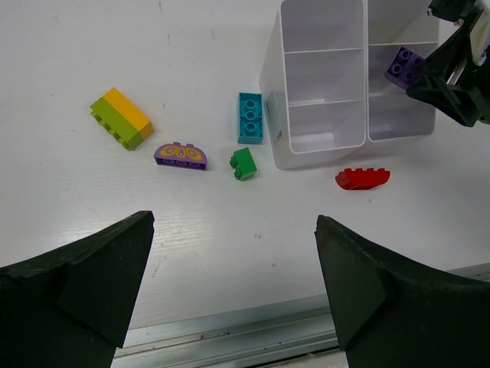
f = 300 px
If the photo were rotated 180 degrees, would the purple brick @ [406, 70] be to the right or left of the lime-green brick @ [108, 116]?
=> left
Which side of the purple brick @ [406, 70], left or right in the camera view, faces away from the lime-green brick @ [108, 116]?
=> right
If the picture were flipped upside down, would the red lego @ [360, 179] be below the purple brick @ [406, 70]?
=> no
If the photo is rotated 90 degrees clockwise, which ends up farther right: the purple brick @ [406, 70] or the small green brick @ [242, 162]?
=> the purple brick
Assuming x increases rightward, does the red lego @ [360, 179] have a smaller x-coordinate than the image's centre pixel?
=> no
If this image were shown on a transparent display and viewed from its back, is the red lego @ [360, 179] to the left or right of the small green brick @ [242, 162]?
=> left
